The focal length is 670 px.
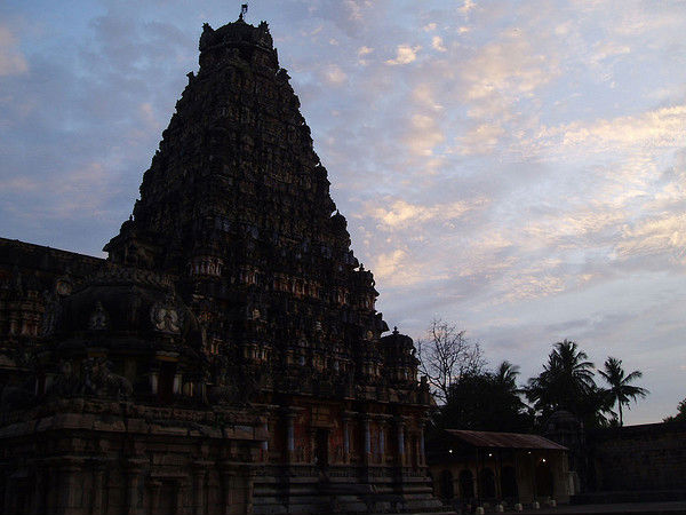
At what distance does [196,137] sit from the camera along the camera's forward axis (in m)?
47.2

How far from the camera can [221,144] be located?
4447 cm

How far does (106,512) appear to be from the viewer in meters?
13.3

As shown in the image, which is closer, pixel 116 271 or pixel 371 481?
pixel 116 271

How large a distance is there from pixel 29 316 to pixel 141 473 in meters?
21.0

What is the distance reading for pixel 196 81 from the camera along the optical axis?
52.2 metres

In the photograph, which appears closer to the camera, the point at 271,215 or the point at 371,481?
the point at 371,481

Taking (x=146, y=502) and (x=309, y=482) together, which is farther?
(x=309, y=482)

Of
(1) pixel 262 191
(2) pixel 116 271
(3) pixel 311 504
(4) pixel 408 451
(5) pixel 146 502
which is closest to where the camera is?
(5) pixel 146 502

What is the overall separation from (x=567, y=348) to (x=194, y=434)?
181ft

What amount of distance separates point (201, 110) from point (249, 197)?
9.27m

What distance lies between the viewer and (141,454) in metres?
13.9

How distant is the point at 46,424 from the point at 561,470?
41.9 meters

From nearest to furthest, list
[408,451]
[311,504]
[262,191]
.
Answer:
1. [311,504]
2. [408,451]
3. [262,191]

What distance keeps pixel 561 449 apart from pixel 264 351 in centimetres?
2280

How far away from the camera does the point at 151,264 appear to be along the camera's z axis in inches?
1609

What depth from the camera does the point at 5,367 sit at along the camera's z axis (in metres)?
28.0

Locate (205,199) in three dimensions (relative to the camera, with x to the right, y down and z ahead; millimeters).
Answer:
(-8519, -3570, 41562)

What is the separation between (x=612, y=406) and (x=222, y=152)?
4416 cm

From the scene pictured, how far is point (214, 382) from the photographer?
1852 centimetres

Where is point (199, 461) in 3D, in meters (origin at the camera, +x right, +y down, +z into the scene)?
(-3.13, 4.45, 14.67)

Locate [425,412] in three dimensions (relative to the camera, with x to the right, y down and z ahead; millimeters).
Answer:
(4956, 9263, 40188)

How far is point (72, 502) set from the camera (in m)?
12.9
